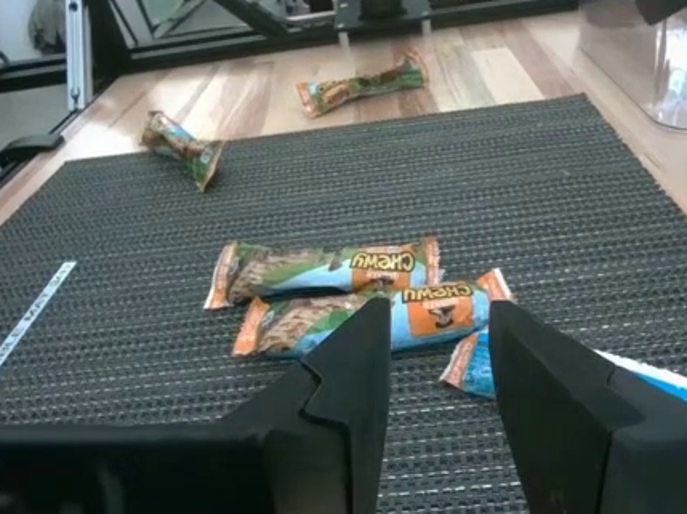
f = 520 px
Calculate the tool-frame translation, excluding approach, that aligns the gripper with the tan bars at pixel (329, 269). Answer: To line the gripper up with the tan bars at pixel (329, 269) in its own frame, it should move 46 mm left and 63 mm down.
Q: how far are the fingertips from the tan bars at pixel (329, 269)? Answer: Around 177 mm to the tan bars at pixel (329, 269).
